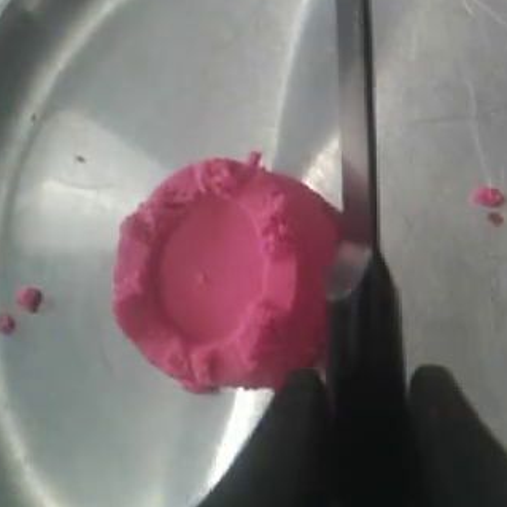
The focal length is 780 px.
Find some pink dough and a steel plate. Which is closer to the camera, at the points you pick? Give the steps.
Pink dough: at (226, 251), depth ≈ 22.1 cm
Steel plate: at (166, 43), depth ≈ 27.5 cm
Compare the depths: 22.1 < 27.5
Answer: pink dough
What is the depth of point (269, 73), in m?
0.26
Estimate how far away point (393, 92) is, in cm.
23.8
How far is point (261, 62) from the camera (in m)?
0.26
